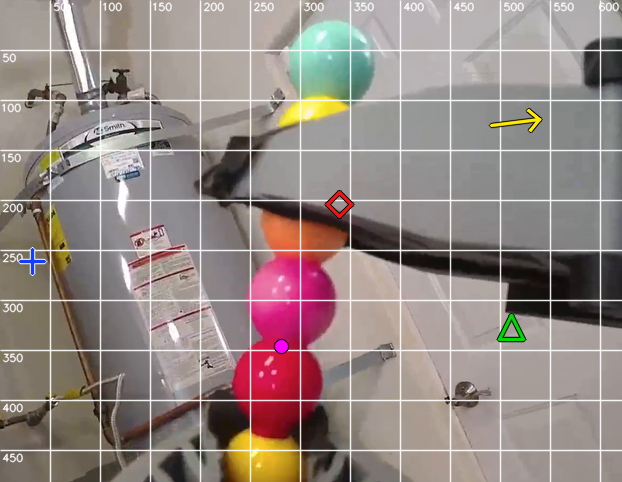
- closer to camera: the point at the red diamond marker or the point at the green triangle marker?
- the point at the red diamond marker
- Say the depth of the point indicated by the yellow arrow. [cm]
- approx. 7.6 cm
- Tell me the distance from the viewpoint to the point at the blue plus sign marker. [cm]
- approx. 181.2 cm
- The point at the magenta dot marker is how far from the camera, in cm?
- approx. 10.0 cm
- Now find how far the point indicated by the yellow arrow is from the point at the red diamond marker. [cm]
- approx. 3.1 cm
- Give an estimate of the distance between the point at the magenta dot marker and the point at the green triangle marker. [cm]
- approx. 127.3 cm
